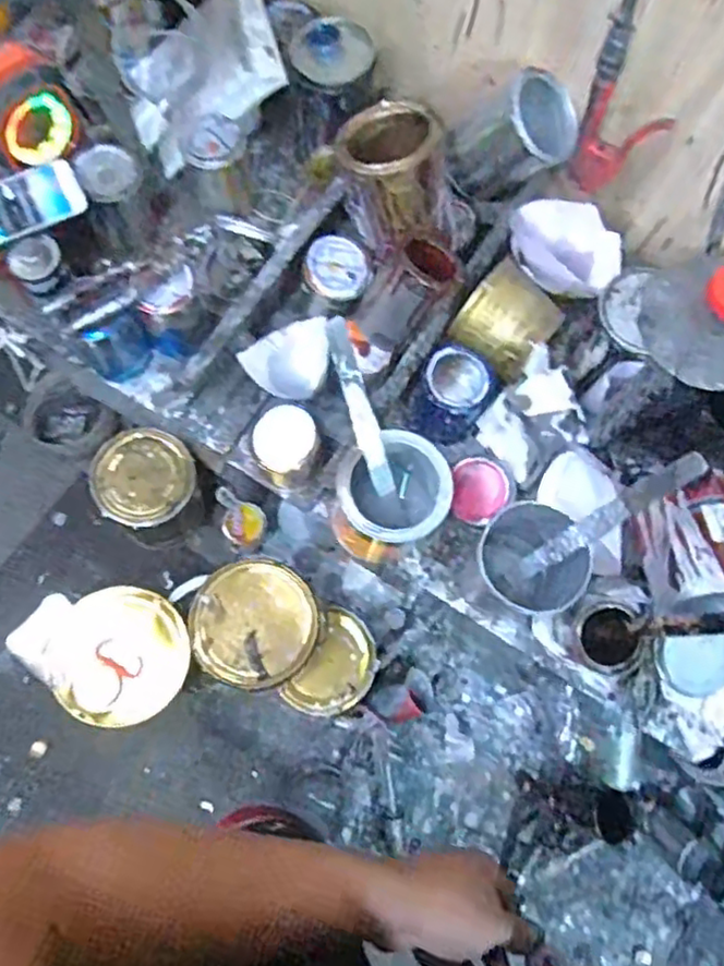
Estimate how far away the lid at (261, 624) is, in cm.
91.5
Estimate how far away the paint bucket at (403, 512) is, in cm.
74.1
